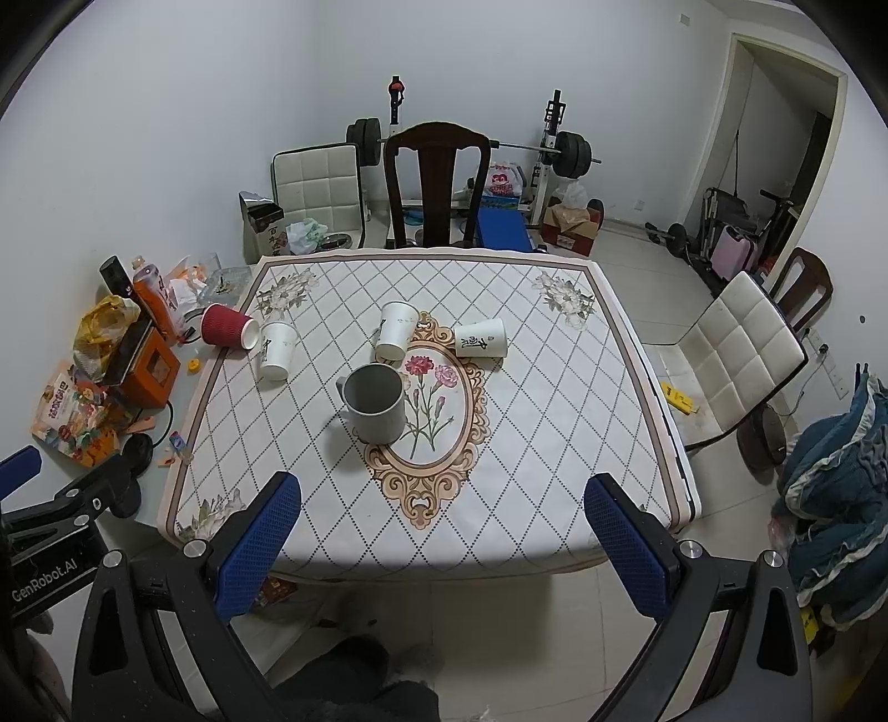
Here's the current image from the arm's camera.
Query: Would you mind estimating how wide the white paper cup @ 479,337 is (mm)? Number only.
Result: 62
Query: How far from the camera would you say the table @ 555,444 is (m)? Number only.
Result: 0.511
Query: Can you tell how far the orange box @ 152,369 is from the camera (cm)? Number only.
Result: 47.9
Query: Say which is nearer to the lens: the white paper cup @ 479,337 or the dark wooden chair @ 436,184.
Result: white paper cup
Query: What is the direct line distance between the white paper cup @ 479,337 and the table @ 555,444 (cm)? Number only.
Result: 21.3
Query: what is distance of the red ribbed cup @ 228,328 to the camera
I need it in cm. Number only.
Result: 55.4
